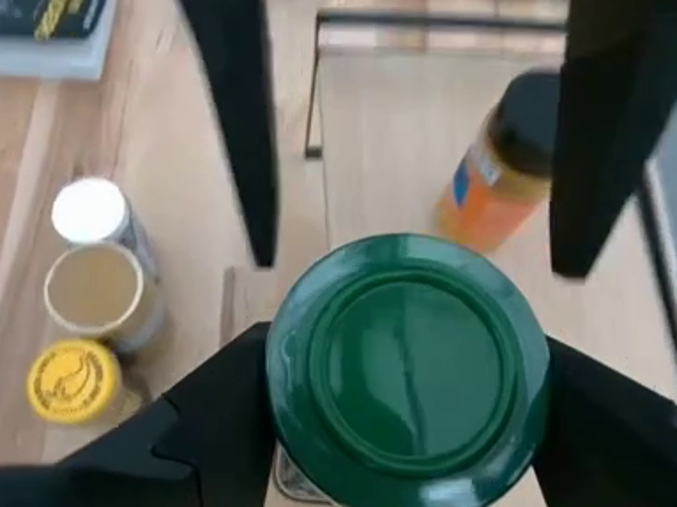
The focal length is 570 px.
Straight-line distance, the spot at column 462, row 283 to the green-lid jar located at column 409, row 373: 1.7 cm.
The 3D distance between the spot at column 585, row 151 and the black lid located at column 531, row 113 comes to 12.7 cm.
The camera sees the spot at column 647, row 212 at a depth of 51.5 cm.
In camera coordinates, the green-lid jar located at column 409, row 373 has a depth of 8.5 cm.
